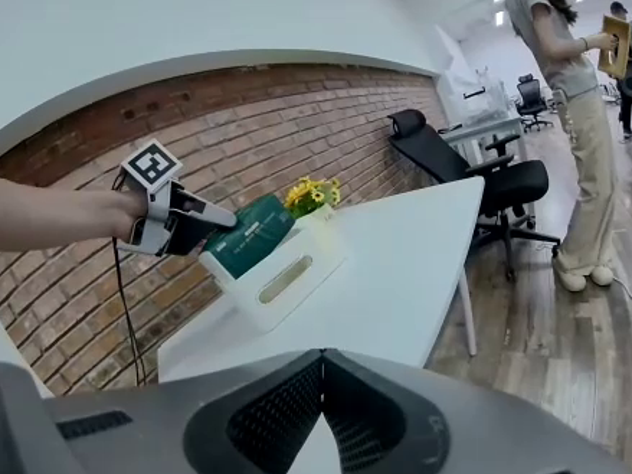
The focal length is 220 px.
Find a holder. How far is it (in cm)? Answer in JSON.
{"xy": [287, 277], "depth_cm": 35.6}
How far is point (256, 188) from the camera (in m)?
0.72
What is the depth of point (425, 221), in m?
0.43
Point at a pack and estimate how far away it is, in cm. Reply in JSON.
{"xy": [246, 237], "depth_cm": 33.2}
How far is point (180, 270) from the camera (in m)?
0.55
